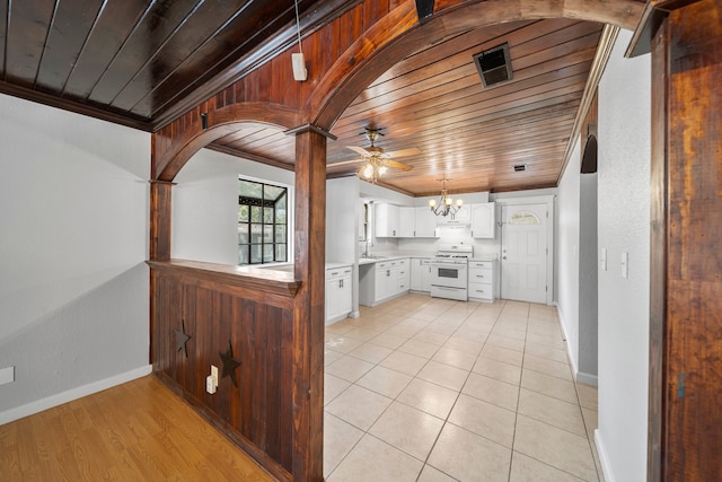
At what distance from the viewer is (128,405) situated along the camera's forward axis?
2.18m

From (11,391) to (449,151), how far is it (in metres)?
4.49

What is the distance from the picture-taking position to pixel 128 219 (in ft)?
8.28

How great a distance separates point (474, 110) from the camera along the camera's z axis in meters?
2.29

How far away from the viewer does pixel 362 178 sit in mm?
4703

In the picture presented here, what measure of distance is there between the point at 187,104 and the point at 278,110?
3.73 feet

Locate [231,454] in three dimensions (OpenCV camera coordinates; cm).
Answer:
(-81, 134, 172)

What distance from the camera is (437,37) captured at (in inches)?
41.6

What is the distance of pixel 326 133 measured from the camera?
1440 millimetres

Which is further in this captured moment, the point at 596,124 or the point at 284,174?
the point at 284,174

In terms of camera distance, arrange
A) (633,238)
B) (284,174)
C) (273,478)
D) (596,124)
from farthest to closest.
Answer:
(284,174) > (596,124) > (273,478) > (633,238)

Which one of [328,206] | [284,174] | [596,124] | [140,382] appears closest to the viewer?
[596,124]

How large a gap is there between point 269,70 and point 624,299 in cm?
216

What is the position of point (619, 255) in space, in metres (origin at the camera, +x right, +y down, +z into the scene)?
(1.25, 0.07, 1.32)

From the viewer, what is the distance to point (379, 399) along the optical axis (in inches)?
90.6

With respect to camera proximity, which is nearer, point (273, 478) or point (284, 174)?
point (273, 478)

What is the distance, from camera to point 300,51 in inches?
54.3

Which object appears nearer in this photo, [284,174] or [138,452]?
[138,452]

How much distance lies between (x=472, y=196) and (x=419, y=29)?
5.48 meters

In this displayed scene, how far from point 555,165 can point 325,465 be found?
181 inches

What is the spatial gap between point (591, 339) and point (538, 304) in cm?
323

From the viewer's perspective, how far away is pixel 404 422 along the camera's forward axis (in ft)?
6.56

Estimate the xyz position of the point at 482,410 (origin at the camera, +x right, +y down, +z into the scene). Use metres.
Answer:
(0.95, 1.33, 2.14)
